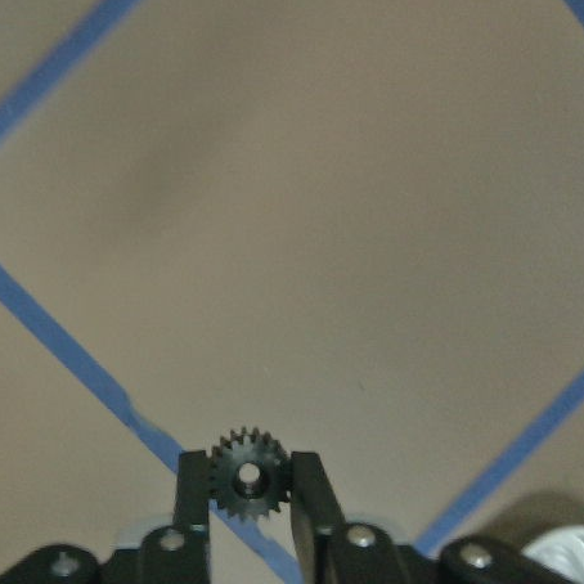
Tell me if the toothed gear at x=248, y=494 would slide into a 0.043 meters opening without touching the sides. Yep.
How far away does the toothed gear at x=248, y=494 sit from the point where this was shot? ~14.2 centimeters.
